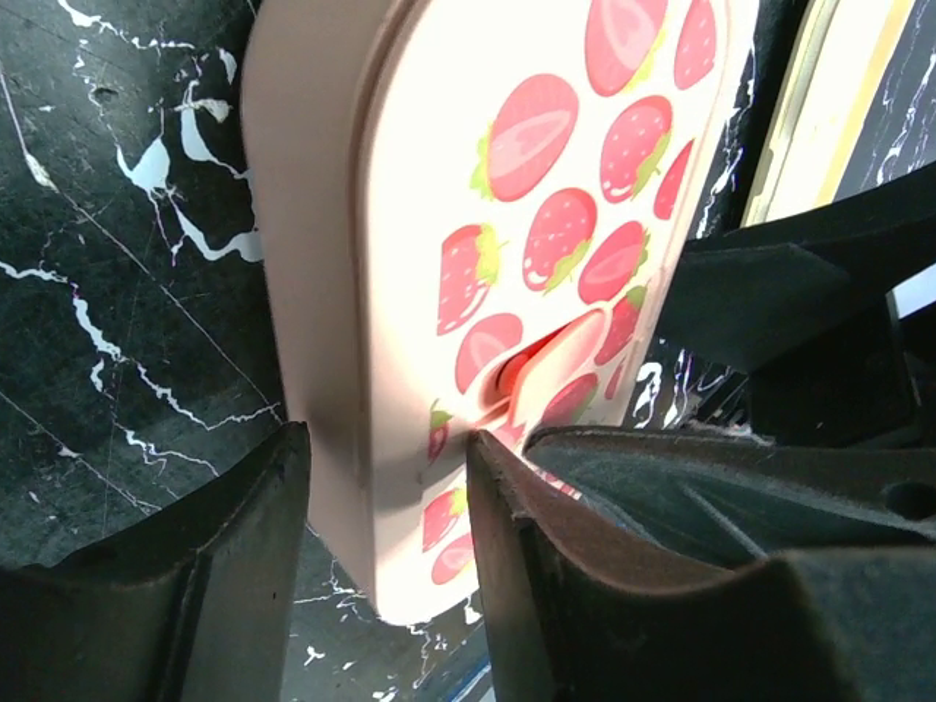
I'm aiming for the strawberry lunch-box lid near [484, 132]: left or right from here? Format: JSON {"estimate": "right"}
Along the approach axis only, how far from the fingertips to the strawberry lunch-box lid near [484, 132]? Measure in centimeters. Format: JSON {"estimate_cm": 0.6}
